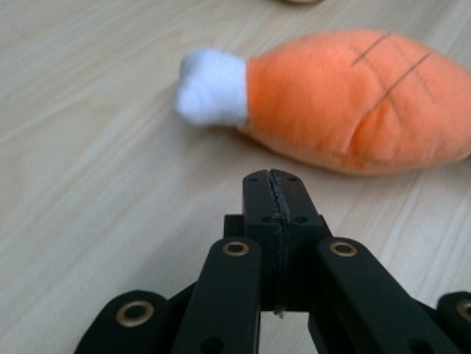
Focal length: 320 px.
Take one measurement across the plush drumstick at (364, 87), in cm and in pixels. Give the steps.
True span ≈ 6.8 cm
Opposite edges: (364, 30), (364, 174)
Apparent span = 174 − 30 = 144 px
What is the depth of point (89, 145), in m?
0.167
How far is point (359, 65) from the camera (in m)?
0.138
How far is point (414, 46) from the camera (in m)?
0.150
